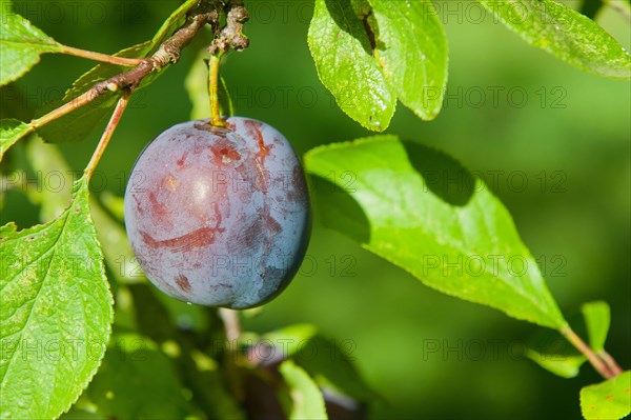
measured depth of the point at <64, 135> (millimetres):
262
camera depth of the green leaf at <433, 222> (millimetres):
291
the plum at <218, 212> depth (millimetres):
244
